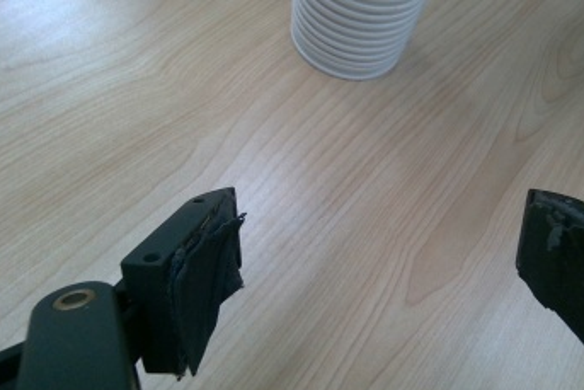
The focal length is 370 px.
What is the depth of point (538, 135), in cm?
23.3
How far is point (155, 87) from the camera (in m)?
0.194
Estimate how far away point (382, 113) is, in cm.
21.6
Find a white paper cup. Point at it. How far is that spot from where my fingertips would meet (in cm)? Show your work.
Where the fingertips would meet: pixel (375, 211), depth: about 11.2 cm
White paper cup: pixel (351, 33), depth: about 19.1 cm
Forward = object depth - fingertip depth = 19.1 - 11.2 = 7.9 cm
Right of the fingertips: about -0.5 cm
Down from the fingertips: about -9.1 cm
Total distance = sqrt(forward^2 + right^2 + down^2) = sqrt(7.9^2 + (-0.5)^2 + (-9.1)^2) = 12.1 cm
